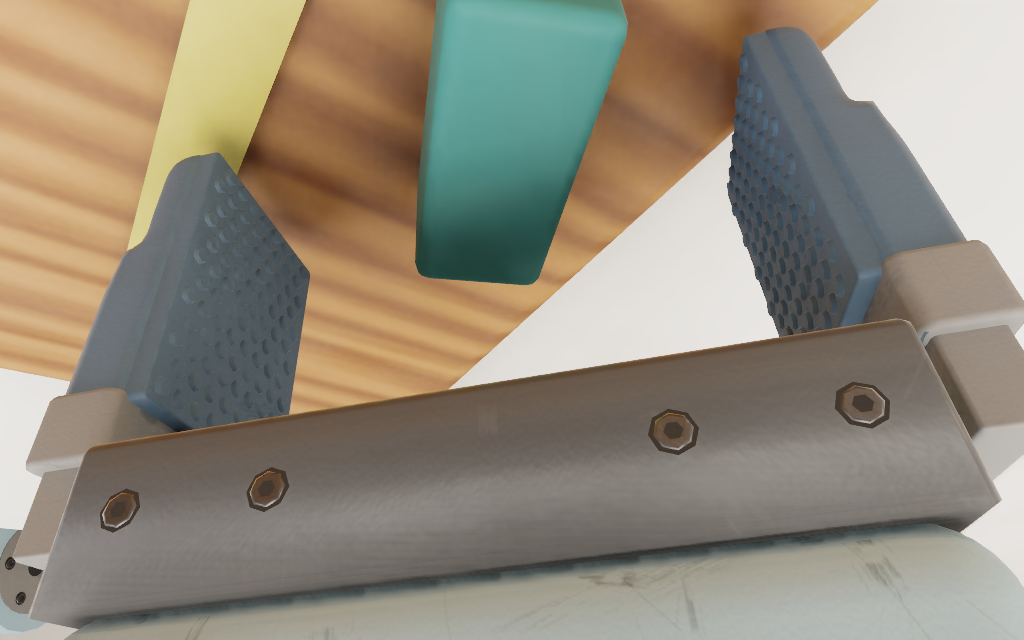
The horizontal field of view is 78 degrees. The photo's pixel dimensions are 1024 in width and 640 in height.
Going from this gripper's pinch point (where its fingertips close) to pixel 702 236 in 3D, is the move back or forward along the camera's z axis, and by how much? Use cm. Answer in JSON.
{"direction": "forward", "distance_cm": 7.1}

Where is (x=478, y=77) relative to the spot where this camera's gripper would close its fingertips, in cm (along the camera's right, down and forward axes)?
(-0.1, -0.6, -3.6)

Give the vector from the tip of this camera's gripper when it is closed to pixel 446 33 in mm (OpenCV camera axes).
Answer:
(-5, -10, -40)

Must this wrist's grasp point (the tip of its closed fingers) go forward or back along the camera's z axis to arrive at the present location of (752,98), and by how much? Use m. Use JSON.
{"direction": "back", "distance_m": 0.021}

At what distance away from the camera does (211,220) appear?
0.112 m

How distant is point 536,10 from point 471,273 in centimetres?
5.5

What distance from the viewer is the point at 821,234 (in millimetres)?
86

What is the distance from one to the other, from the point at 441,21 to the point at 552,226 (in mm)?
42

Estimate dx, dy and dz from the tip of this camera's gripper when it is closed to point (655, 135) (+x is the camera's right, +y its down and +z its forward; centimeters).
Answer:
(3.5, -1.0, 1.0)

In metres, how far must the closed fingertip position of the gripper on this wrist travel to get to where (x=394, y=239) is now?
0.041

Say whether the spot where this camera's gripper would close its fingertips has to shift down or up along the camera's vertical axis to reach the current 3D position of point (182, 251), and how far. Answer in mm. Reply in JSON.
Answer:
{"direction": "down", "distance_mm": 18}

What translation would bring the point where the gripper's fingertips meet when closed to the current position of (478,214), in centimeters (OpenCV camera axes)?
(-0.2, 1.0, -1.3)

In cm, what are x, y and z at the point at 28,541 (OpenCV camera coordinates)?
(-6.0, 2.8, 8.0)

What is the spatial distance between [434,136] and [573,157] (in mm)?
23

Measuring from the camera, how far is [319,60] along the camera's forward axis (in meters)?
0.119

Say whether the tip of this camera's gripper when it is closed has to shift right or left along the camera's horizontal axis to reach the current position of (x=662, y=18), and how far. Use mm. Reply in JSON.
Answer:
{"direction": "right", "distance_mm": 32}

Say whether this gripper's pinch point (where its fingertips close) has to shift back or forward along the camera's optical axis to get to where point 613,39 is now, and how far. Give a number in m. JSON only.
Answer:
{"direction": "back", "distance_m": 0.039}

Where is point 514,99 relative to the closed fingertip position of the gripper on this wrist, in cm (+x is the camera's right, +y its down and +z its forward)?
(0.5, -0.4, -3.3)

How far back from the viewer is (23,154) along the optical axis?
0.132 m

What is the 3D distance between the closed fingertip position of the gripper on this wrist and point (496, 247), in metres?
0.017
